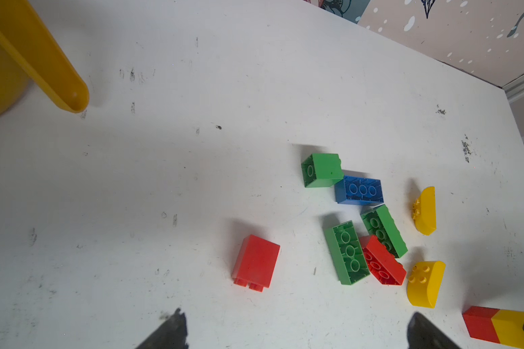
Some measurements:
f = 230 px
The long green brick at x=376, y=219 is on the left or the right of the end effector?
right
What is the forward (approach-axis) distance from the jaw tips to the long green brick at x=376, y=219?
approximately 18.8 cm
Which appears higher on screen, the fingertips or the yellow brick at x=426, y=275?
the yellow brick at x=426, y=275
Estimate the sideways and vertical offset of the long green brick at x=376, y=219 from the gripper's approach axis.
right: 10.6 cm / down: 7.2 cm
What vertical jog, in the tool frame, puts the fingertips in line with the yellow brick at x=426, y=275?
down: 13.8 cm
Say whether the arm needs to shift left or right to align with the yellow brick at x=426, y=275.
right
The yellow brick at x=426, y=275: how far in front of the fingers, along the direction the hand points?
approximately 16.1 cm
